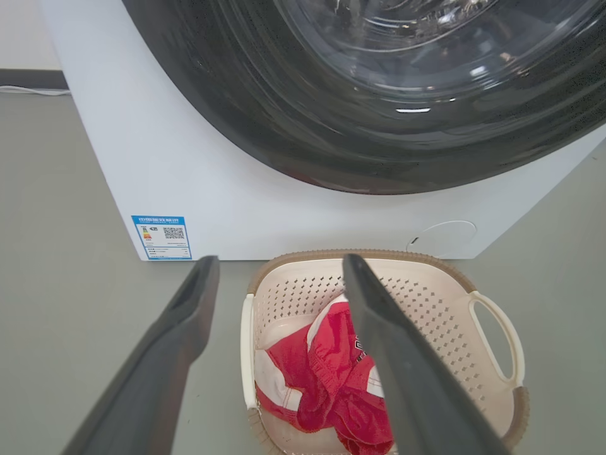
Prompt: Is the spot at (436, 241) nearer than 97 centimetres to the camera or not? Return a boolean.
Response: True

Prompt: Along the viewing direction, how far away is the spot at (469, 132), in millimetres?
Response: 342 millimetres

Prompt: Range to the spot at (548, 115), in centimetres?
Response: 32.4 centimetres

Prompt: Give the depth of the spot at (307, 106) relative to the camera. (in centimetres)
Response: 31.3 centimetres

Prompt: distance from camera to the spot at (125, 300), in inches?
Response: 18.3 inches

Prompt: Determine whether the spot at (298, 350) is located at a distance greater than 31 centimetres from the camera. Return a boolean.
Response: True

